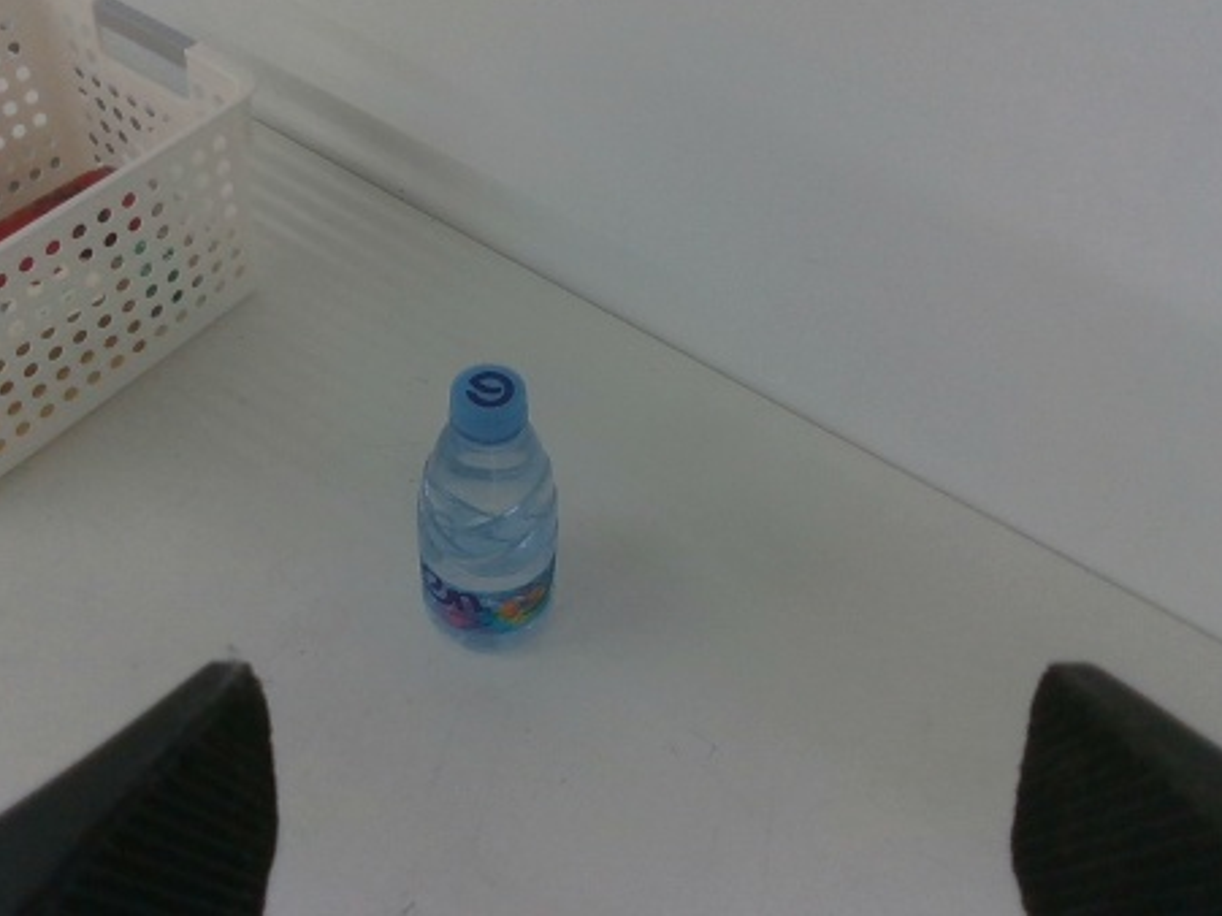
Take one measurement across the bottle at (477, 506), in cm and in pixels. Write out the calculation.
Real size ≈ 6.0 cm
Edges: (418, 506), (554, 506)
Size in pixels = 554 - 418 = 136 px
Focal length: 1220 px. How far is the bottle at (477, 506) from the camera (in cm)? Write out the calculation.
Distance = focal length × real size / size in pixels = 1220 × 6.0 / 136 = 53.8 cm
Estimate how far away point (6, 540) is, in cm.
62.5
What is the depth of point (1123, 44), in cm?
48.7
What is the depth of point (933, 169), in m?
0.575
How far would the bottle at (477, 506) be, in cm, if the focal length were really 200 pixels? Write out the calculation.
Distance = focal length × real size / size in pixels = 200 × 6.0 / 136 = 8.8 cm
